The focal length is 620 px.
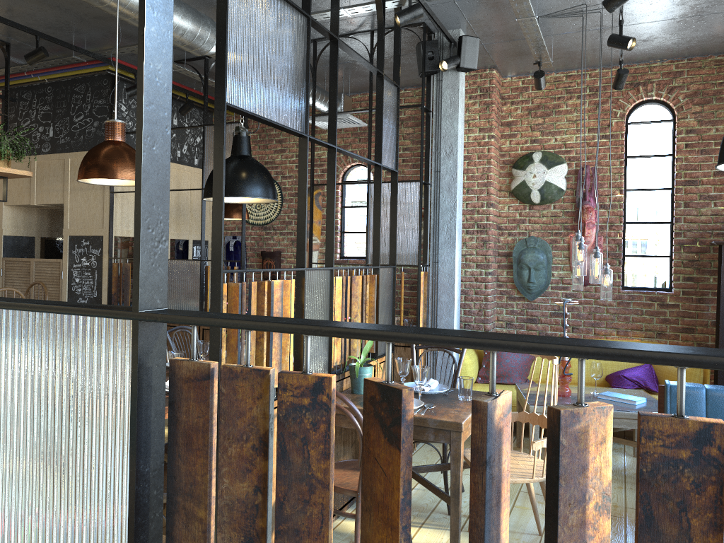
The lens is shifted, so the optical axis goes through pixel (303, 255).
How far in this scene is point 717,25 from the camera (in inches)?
189

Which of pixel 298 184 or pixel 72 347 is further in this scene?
pixel 298 184

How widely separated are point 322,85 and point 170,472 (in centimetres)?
637

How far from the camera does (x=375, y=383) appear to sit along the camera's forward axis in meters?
0.61

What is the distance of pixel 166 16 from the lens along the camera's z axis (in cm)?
75

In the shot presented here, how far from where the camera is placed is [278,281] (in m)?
2.90

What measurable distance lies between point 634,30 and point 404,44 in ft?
5.93

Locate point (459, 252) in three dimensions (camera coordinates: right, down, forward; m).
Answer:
(1.29, -0.03, 5.11)

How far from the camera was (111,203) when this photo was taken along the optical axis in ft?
20.8

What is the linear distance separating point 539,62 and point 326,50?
6.03 feet

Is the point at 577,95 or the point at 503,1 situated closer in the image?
the point at 503,1

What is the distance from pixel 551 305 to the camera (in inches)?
239

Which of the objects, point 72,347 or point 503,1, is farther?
point 503,1

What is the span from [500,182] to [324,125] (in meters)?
1.91

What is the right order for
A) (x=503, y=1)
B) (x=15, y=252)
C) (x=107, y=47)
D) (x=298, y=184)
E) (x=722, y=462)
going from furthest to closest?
(x=15, y=252) → (x=107, y=47) → (x=503, y=1) → (x=298, y=184) → (x=722, y=462)

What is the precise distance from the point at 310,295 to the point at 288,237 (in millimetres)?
4225

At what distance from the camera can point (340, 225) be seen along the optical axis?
7.18 metres

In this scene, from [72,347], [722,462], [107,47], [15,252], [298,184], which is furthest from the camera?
[15,252]

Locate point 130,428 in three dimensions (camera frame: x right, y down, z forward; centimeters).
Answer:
(-20, 20, 72)

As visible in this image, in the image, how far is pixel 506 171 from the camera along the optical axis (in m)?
6.27

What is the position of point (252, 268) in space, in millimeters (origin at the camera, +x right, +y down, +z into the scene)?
(-613, 158, 7626)

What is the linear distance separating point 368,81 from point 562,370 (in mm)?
3565

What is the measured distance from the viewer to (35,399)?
81 cm
